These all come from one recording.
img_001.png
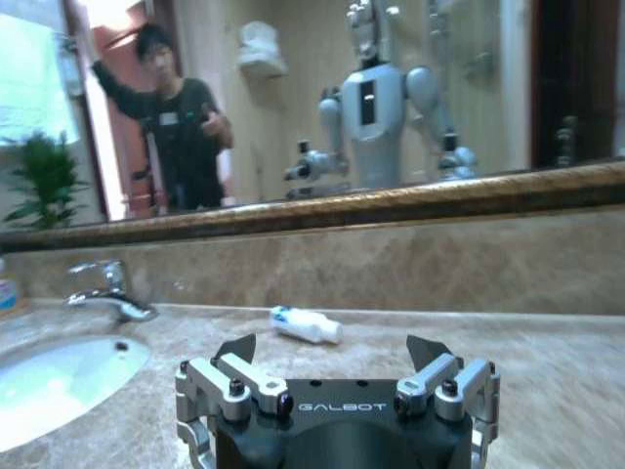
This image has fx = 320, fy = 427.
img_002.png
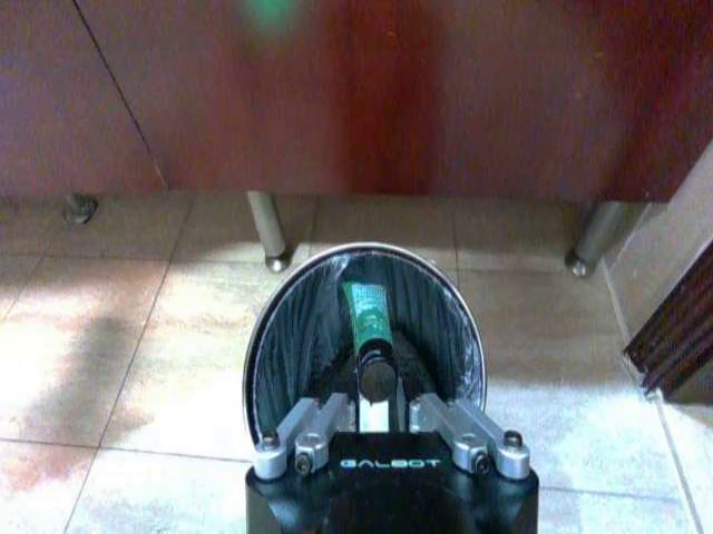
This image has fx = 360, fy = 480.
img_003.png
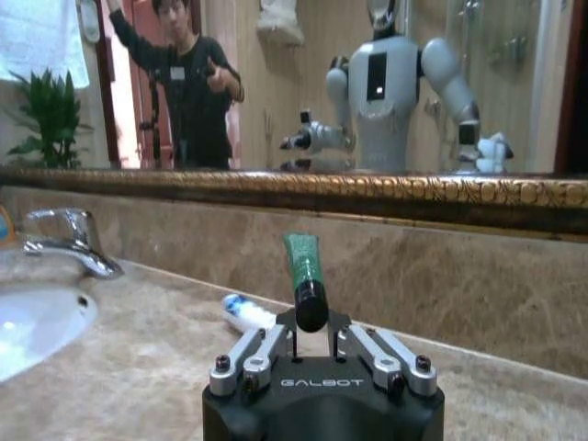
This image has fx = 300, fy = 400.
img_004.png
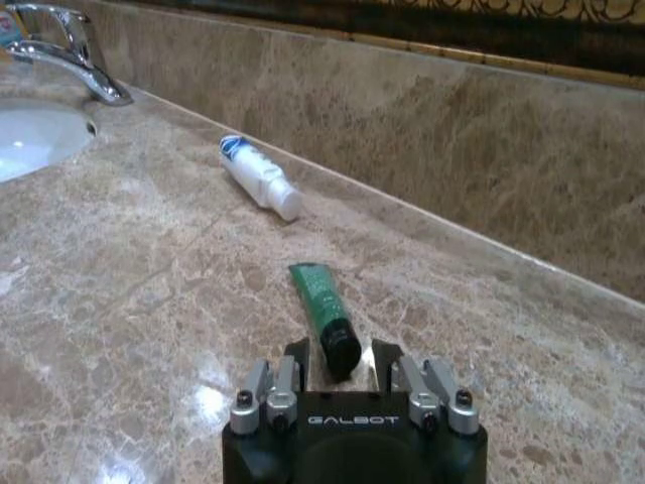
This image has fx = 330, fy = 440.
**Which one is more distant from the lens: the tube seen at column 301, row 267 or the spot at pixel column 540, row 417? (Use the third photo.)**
the spot at pixel column 540, row 417

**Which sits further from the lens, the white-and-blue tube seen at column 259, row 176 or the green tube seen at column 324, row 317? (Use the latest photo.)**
the white-and-blue tube

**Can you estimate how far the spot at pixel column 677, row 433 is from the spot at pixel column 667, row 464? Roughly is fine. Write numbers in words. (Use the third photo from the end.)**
five centimetres

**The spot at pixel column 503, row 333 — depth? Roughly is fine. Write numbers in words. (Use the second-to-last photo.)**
thirty-eight centimetres

